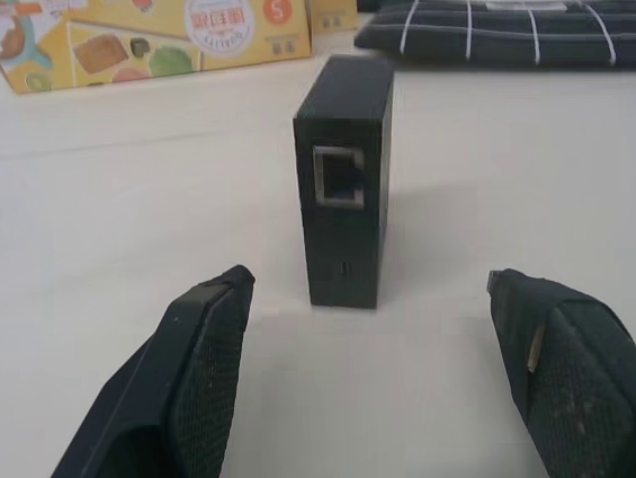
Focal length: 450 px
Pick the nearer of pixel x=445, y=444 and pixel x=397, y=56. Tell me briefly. Pixel x=445, y=444 sits closer.
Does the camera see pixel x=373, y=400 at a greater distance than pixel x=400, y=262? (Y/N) N
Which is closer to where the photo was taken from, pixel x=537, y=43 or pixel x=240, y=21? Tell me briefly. Pixel x=537, y=43, it seems.
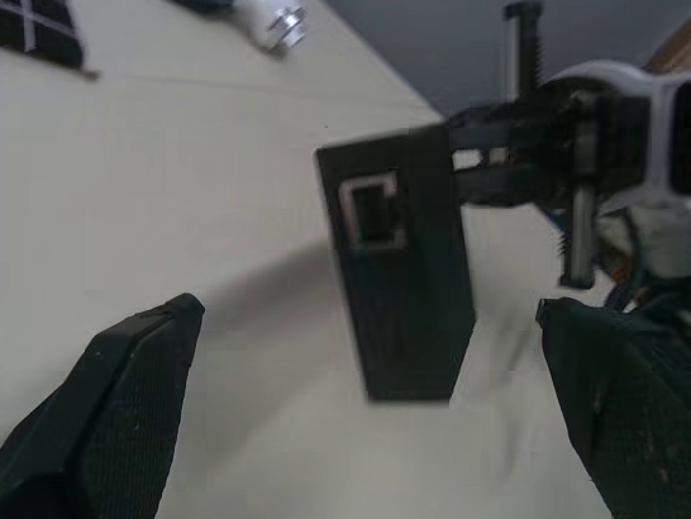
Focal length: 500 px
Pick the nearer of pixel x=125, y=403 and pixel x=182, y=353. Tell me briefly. Pixel x=125, y=403 sits closer.
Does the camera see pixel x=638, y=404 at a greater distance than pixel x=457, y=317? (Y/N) N
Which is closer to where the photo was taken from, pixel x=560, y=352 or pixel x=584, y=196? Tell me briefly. Pixel x=560, y=352, it seems.
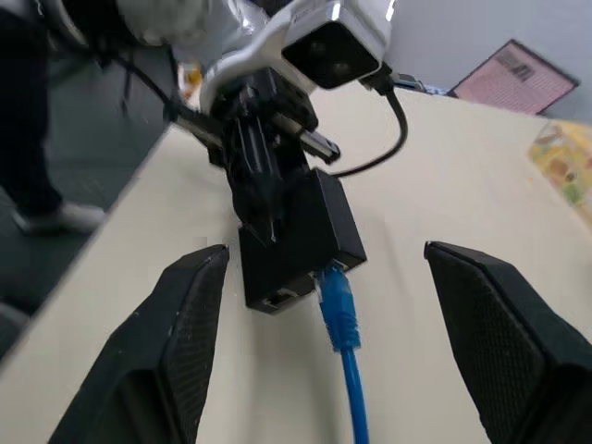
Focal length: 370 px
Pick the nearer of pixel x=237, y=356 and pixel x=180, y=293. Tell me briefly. Pixel x=180, y=293 sits closer.
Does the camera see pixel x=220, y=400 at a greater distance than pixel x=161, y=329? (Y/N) Y
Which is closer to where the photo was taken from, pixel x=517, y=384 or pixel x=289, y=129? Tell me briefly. Pixel x=517, y=384, it seems.
